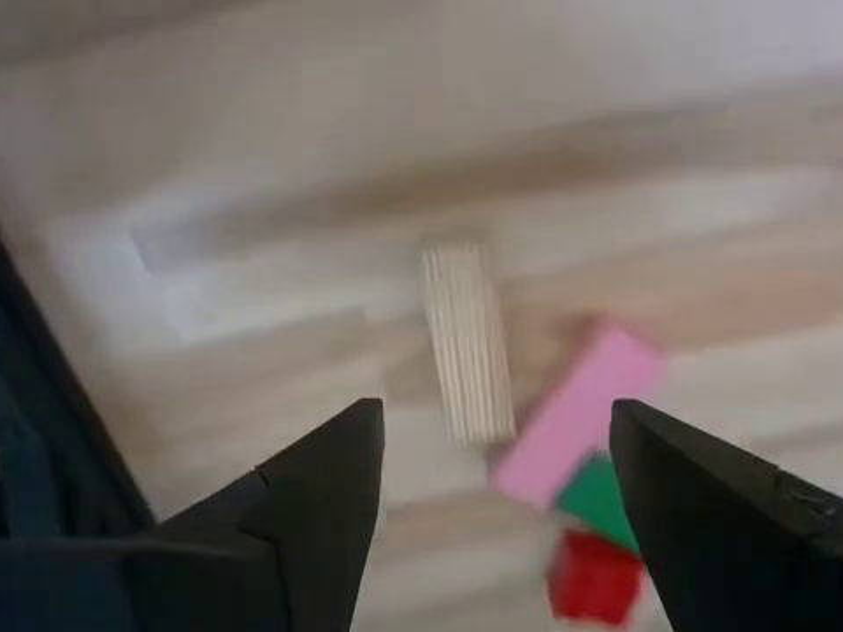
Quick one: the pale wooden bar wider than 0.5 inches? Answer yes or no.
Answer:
Yes
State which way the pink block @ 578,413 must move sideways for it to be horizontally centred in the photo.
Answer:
left
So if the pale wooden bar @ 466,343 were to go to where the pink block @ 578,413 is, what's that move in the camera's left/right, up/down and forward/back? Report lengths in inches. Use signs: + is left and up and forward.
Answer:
(-1.6, -1.0, 0.2)
